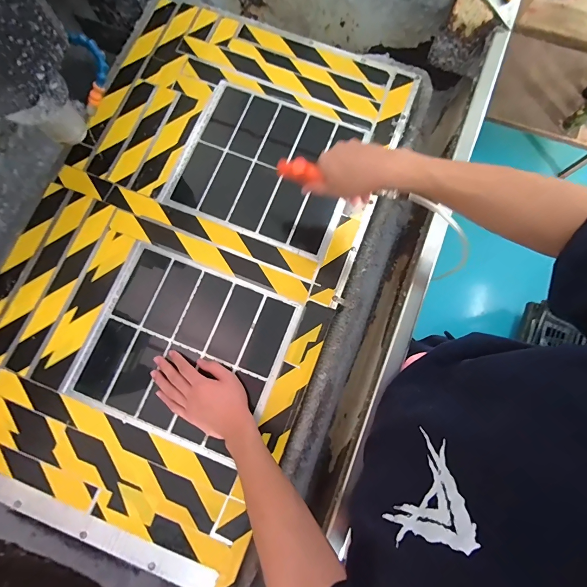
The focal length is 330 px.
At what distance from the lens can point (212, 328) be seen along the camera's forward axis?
58.0 cm

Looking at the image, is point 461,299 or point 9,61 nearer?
point 9,61

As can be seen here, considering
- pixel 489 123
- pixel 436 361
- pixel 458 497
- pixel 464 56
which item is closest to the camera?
pixel 458 497

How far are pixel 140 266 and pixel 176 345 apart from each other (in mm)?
161

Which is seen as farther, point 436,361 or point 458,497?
point 436,361

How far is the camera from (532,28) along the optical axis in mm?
1134

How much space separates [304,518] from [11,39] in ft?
2.012

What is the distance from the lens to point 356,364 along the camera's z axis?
79.5 centimetres

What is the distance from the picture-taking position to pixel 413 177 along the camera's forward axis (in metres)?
0.378

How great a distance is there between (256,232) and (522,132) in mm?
1586

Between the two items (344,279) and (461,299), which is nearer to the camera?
(344,279)

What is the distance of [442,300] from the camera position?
64.34 inches

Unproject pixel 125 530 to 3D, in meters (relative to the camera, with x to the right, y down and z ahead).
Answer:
(-0.266, 0.374, 0.518)

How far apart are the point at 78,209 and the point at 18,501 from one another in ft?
1.637

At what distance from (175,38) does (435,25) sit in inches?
23.91

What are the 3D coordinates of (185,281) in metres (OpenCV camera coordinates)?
(-0.194, -0.022, 0.591)

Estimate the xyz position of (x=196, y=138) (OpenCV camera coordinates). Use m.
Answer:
(-0.191, -0.306, 0.645)

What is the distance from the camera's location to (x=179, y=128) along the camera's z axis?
2.113 ft

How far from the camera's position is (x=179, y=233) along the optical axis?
0.605 metres

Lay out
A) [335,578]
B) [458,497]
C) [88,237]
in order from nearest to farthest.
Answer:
[458,497] < [335,578] < [88,237]

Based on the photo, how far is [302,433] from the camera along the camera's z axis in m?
0.566

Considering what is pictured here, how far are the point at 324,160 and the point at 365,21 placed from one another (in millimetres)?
675

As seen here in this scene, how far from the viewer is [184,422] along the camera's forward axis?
0.551 meters
